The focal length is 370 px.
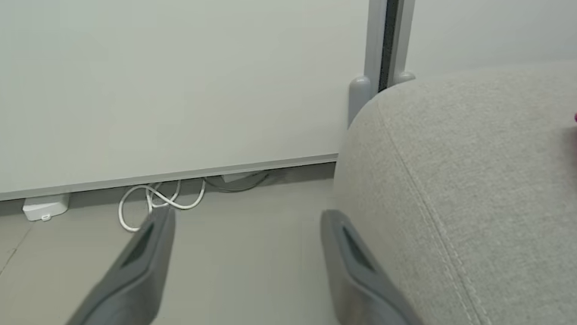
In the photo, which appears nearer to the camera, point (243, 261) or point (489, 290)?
point (489, 290)

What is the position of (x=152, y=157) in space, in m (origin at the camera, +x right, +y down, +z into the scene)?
(-0.280, -0.010, 0.743)

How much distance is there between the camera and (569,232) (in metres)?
0.216

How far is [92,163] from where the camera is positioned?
2.400ft

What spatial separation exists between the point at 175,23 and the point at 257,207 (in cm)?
38.4

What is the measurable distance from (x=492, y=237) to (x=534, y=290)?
0.040 metres

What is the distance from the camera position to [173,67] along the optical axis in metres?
0.648

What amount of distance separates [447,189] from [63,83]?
0.647m

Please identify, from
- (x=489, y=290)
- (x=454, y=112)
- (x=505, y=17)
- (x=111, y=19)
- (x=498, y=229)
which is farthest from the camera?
(x=505, y=17)

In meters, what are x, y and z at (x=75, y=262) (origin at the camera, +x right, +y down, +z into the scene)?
(-0.417, 0.194, 0.670)

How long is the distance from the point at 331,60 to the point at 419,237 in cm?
47.7

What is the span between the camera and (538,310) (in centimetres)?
18.8

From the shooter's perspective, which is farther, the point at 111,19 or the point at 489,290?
the point at 111,19

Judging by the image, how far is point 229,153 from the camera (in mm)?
759

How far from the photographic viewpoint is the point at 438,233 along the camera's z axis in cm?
25.2

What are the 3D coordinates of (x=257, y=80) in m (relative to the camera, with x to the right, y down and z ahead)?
(-0.057, -0.146, 0.681)

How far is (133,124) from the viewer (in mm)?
697

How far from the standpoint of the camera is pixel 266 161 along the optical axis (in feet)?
2.573

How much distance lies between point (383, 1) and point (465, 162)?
43.4cm

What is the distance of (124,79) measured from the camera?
646 millimetres

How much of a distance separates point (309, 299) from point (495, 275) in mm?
420

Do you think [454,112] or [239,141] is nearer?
[454,112]

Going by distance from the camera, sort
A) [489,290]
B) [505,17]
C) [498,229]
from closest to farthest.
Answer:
[489,290] < [498,229] < [505,17]
